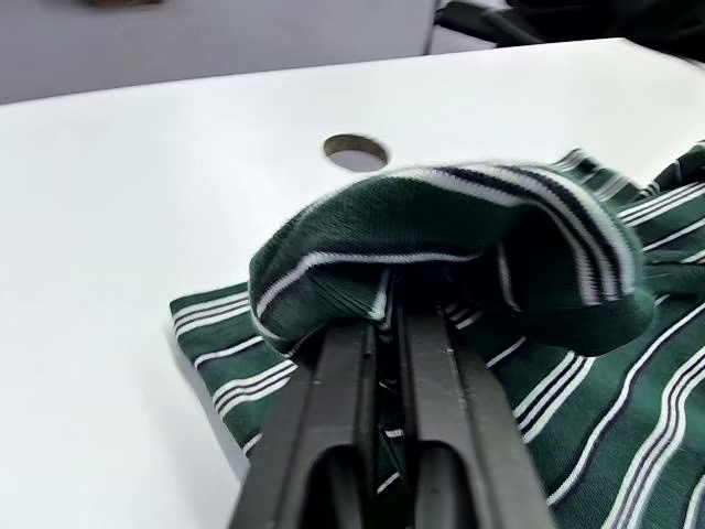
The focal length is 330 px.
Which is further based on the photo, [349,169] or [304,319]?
[349,169]

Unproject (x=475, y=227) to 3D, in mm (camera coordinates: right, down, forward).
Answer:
(23, -12, 69)

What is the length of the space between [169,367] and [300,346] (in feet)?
0.36

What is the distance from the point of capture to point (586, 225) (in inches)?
2.58

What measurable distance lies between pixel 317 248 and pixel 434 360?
0.107 feet

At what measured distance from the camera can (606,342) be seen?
78 mm

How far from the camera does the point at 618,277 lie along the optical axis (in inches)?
2.69

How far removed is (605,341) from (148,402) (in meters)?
0.17

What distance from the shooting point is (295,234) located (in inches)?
2.90

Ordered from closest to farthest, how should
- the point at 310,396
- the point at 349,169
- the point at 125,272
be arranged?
the point at 310,396 → the point at 125,272 → the point at 349,169

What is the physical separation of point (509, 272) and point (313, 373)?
0.05 m

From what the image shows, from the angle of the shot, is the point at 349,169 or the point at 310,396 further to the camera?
the point at 349,169

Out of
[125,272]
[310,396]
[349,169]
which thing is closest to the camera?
[310,396]

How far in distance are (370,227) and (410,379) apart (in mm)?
31

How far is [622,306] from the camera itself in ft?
0.23

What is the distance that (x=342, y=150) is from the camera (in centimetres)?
28.9

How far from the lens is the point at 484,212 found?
0.220ft

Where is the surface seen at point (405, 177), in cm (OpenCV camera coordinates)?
(0.8, -2.1, 6.5)

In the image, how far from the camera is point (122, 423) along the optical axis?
5.48 inches

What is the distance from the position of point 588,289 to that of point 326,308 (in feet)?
0.18

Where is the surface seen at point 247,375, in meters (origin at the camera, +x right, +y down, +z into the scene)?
(-0.049, 0.038, 0.139)

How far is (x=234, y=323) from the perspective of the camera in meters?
0.16
